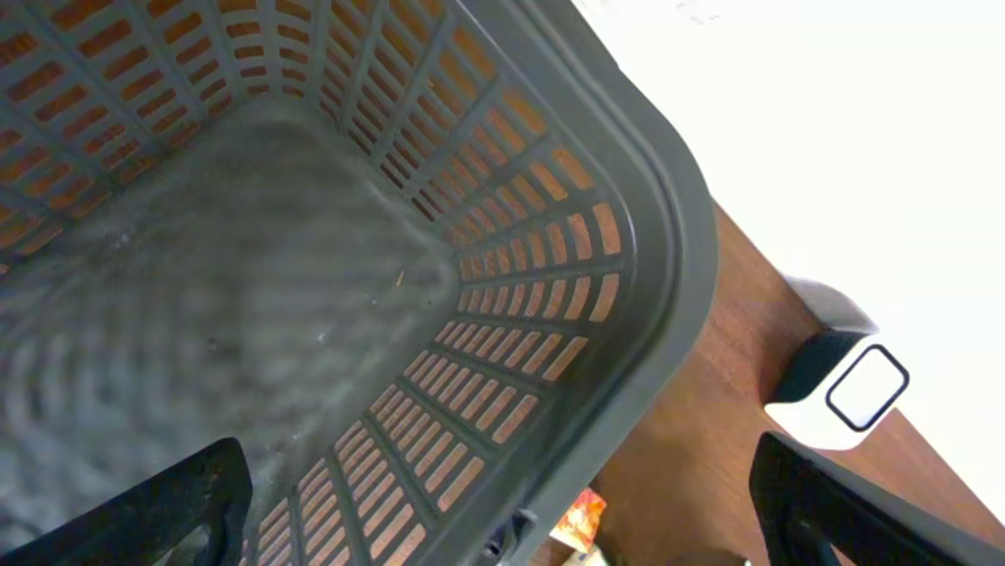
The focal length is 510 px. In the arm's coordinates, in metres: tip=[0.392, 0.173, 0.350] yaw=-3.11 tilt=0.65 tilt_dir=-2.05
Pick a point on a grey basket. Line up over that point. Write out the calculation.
Grey basket: at (385, 285)
Where the gripper would land: (355, 363)
Error right in the picture ≈ 0.021 m
Error up in the picture ≈ 0.064 m
Picture right, in the arm's axes = (cos(yaw), sin(yaw)) = (cos(-3.11), sin(-3.11)) = (-1.000, -0.032)
Picture up, in the arm's axes = (-sin(yaw), cos(yaw)) = (0.032, -1.000)
Move = error right · picture right + error up · picture up = 0.021 · (-1.000, -0.032) + 0.064 · (0.032, -1.000) = (-0.019, -0.065) m
Goal = tip + move = (0.392, 0.173) + (-0.019, -0.065) = (0.373, 0.108) m
Distance to move = √((-0.019)² + (-0.065)²) = 0.068 m
Already lined up (within 0.02 m)? 0.068 ≥ 0.02, so no
